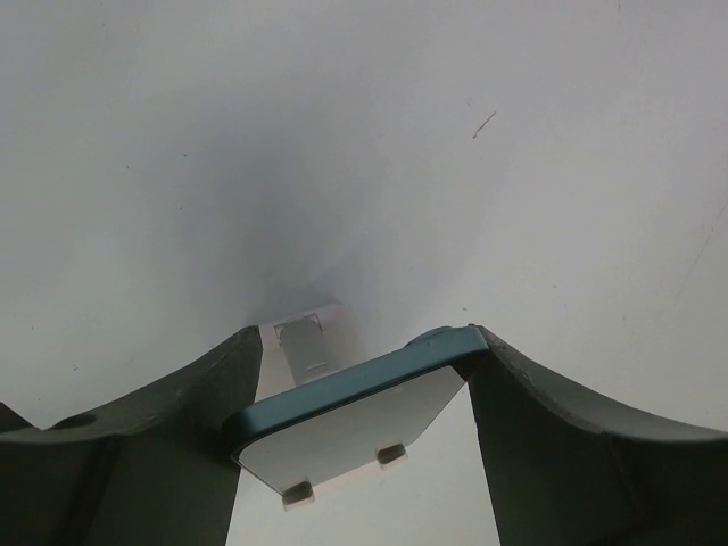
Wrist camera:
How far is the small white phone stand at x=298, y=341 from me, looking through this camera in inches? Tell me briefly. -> Estimated at 9.8 inches.
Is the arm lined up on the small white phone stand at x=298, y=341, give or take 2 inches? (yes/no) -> No.
